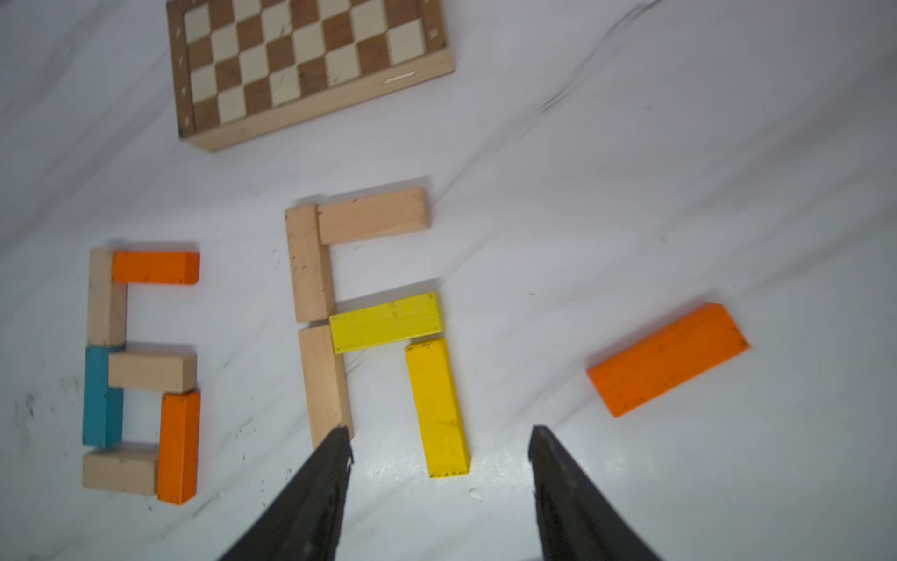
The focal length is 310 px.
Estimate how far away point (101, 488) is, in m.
0.29
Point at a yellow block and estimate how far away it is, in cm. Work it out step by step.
Position in the image: (444, 437)
Opposite edges: (418, 413), (458, 405)
Size in pixels = sqrt((458 - 418)^2 + (413 - 405)^2) = 41 px
Physical size: about 3.1 cm
Depth = focal length * physical size / size in pixels = 310 * 3.1 / 41 = 23.4 cm
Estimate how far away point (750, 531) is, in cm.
19.9
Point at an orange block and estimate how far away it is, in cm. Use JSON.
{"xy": [696, 343], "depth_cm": 19.5}
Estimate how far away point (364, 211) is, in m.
0.25
